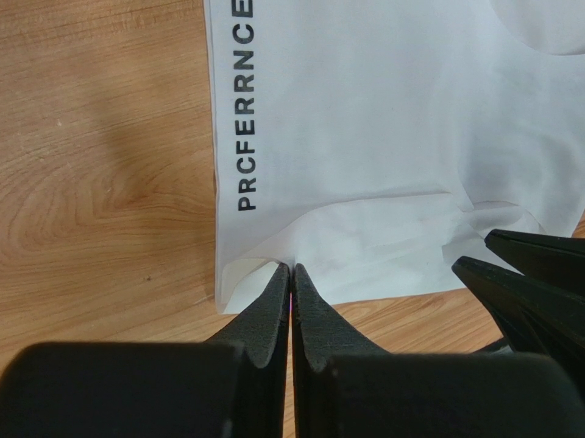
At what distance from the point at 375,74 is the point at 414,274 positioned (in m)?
0.11

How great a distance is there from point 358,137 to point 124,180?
0.323 ft

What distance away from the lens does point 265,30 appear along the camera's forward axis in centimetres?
14.7

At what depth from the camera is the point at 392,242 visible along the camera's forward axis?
0.20 metres

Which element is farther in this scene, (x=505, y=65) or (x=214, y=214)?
(x=505, y=65)

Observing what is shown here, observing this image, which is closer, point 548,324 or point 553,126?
point 548,324

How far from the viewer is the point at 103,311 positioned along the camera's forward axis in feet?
0.53

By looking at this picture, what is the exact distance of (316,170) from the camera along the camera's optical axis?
17.4 centimetres

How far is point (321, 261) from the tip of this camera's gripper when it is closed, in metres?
0.04

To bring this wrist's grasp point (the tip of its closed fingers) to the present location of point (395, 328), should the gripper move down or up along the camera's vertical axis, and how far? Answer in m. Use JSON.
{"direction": "down", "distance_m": 0.043}

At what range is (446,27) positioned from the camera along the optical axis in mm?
172

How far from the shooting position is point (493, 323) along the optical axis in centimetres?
26.3

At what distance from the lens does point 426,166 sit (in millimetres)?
195

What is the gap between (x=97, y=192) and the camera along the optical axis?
14.6 centimetres

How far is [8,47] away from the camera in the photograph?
122 mm

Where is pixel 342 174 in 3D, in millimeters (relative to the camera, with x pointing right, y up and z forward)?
(22, 20, 180)

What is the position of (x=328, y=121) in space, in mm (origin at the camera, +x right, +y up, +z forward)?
(15, 41, 168)

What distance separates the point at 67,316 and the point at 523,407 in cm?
16.9

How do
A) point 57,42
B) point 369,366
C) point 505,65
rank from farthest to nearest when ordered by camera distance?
point 505,65, point 57,42, point 369,366

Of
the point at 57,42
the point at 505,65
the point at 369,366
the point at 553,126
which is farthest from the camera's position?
the point at 553,126

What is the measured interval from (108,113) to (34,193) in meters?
0.04

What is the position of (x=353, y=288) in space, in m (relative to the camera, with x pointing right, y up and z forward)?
(0.031, -0.036, 0.205)

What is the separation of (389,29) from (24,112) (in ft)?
0.46

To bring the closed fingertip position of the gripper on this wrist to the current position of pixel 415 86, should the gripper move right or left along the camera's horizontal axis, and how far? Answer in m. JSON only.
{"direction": "right", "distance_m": 0.055}

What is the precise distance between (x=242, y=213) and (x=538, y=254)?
142 mm

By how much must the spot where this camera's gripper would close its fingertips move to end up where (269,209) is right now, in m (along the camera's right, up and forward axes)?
(-0.010, 0.024, 0.024)
